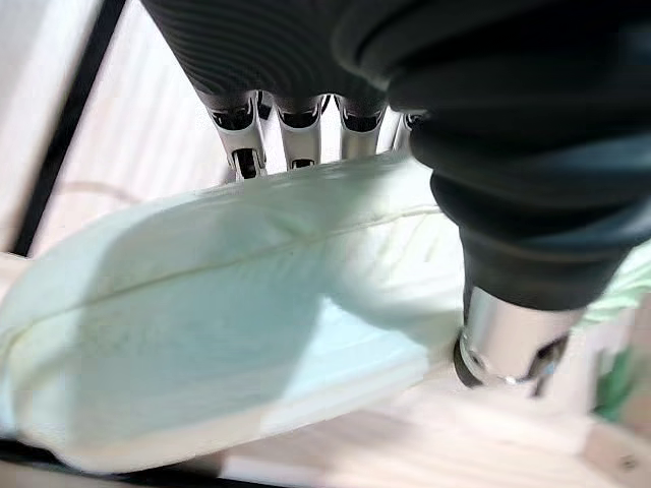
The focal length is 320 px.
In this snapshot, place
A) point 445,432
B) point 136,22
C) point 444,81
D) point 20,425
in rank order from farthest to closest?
point 445,432 > point 136,22 > point 20,425 > point 444,81

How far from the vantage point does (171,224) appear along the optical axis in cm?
9.2

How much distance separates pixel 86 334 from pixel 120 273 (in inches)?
0.68

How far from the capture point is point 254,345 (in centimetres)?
8.3

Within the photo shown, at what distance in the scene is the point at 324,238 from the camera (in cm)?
9.2

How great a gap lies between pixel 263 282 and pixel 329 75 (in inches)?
2.15

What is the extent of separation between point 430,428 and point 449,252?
0.356 feet

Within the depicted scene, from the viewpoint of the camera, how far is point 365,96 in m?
0.09

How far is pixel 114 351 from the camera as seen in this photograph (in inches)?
3.23

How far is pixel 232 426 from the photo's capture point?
0.08 metres

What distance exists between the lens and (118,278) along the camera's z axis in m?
0.09

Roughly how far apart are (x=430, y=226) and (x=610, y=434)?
0.611 ft

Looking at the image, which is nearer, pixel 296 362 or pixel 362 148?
pixel 296 362

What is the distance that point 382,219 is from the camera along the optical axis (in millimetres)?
95

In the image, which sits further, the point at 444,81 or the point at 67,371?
the point at 67,371

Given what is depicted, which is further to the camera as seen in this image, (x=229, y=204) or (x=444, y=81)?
(x=229, y=204)

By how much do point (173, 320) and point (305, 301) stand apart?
0.114ft

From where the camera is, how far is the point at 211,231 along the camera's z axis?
0.297 ft

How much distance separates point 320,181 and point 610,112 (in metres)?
0.07

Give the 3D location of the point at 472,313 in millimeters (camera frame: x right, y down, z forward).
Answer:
(30, 11, 68)

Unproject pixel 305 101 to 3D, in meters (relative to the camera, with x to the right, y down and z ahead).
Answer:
(-0.008, -0.053, 0.103)

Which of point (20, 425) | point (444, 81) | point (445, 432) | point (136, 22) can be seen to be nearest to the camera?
point (444, 81)

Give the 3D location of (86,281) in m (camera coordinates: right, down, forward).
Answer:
(-0.066, 0.005, 0.086)
